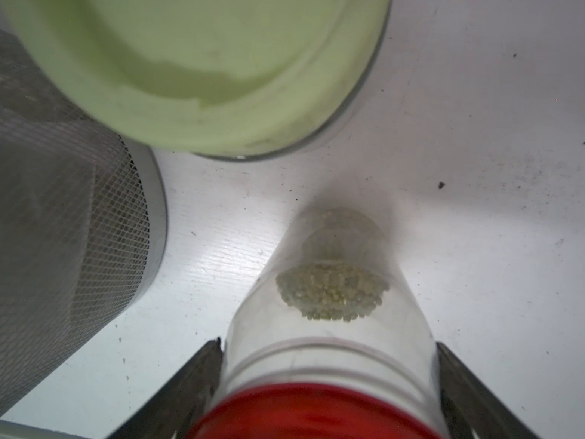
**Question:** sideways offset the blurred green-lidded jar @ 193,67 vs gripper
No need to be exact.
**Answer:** 3 cm to the left to line up with the blurred green-lidded jar @ 193,67.

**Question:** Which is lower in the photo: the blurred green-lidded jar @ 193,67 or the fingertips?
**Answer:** In the photo, the fingertips appear lower than the blurred green-lidded jar @ 193,67.

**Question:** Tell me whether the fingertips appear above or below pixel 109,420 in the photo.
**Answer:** The fingertips appear above pixel 109,420 in the photo.

